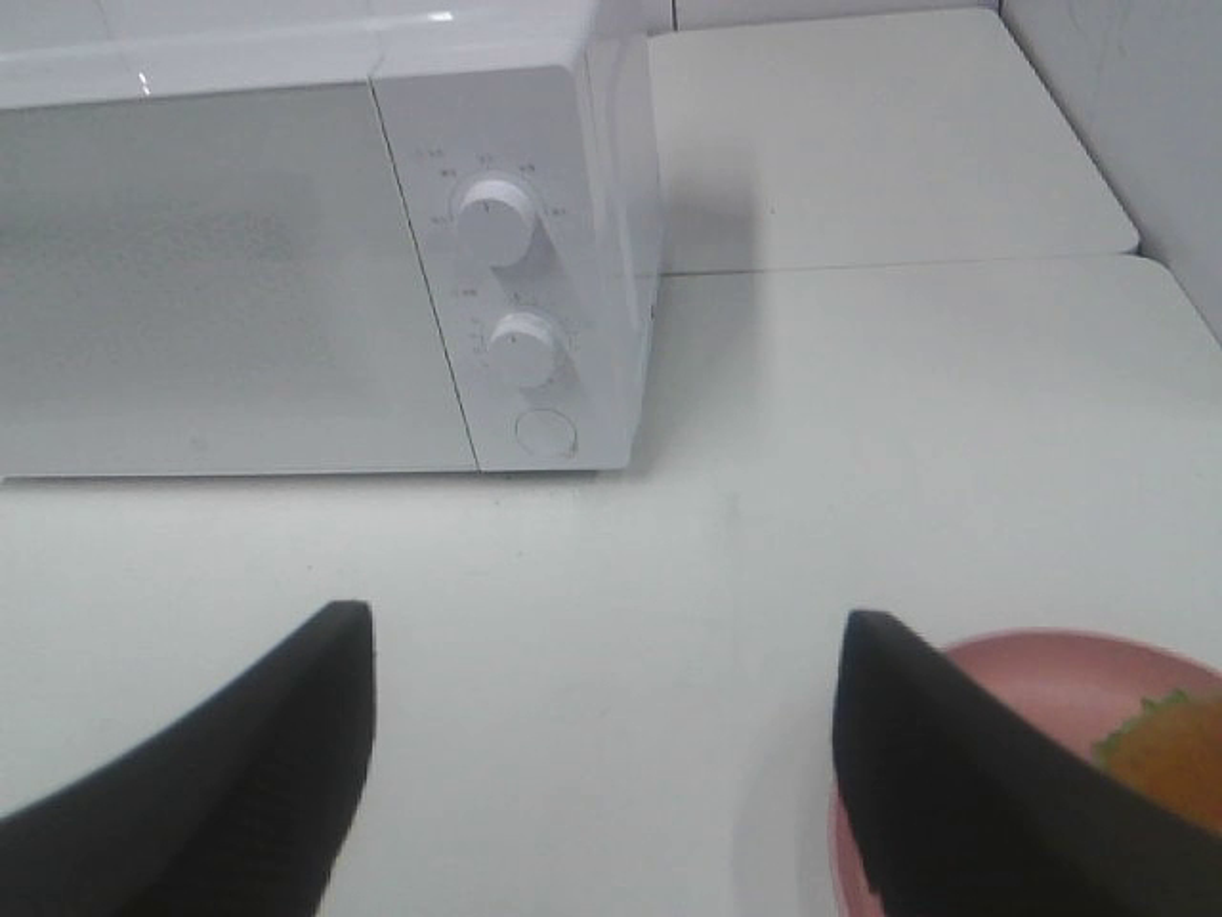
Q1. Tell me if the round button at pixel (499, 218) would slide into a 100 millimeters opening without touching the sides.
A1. Yes.

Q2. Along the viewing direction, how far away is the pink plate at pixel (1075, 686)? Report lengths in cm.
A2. I'd estimate 42.5 centimeters.

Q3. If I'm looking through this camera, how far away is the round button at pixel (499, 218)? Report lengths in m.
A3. I'd estimate 0.435 meters.

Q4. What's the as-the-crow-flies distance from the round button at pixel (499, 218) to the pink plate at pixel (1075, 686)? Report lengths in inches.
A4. About 13.0 inches, straight-line.

